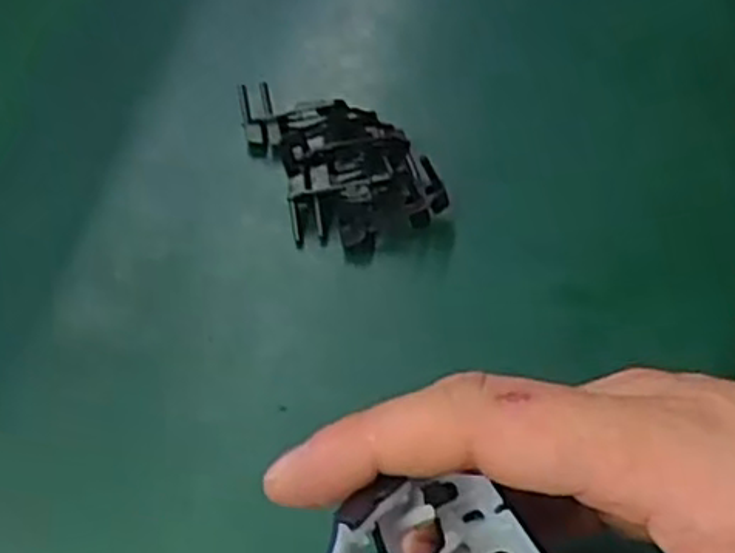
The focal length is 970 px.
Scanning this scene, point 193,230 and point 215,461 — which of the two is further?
point 193,230

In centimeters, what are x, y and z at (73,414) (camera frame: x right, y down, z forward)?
(-10.1, 4.8, 33.6)

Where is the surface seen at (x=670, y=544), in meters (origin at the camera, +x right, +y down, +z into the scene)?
(0.067, 0.059, 0.210)

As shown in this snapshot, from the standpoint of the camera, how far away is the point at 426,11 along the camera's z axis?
17.16 inches

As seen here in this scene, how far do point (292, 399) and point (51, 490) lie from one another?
8.3cm

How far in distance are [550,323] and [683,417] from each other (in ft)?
0.437

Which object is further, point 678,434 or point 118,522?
point 118,522

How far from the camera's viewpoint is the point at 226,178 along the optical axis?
1.252 ft

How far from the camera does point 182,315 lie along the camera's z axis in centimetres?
35.7

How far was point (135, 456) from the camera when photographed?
0.324 meters

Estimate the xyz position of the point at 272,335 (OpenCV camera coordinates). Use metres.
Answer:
(-0.034, 0.021, 0.349)

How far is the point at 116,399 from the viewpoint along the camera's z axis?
1.110 feet

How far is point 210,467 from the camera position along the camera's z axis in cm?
32.1

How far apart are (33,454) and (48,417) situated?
1.5 centimetres

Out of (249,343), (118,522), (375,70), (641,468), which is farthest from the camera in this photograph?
(375,70)

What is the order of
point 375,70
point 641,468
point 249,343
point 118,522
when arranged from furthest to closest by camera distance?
1. point 375,70
2. point 249,343
3. point 118,522
4. point 641,468

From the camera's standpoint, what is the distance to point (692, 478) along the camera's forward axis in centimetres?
20.5

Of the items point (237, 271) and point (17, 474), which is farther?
point (237, 271)

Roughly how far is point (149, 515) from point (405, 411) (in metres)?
0.132

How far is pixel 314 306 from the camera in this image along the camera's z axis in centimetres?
35.5

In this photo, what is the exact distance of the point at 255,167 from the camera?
0.385 m

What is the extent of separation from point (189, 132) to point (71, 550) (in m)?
0.169

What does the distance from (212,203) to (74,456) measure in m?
0.109
